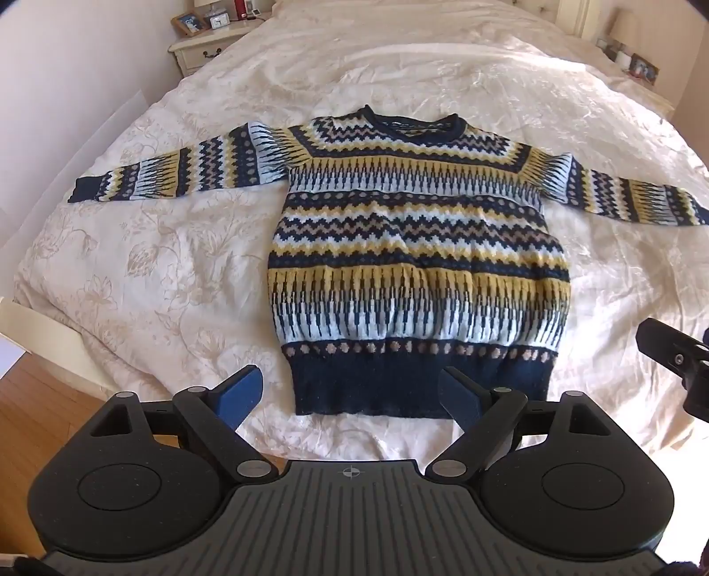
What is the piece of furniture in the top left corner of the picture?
It is a white bedside table with a drawer.
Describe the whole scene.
A patterned knitted sweater in navy, yellow, white and pale blue lies on a bed with a cream floral cover. Bedside tables stand at the far corners of the bed, and some wooden floor shows at the lower left. A black gripper with two jaws reaches in from the bottom of the view.
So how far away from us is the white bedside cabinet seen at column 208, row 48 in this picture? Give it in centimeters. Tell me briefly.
Maybe 130.9 cm.
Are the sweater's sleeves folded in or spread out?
Spread out to the sides
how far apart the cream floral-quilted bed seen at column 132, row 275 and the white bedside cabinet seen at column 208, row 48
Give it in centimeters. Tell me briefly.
Close to 171.0 cm.
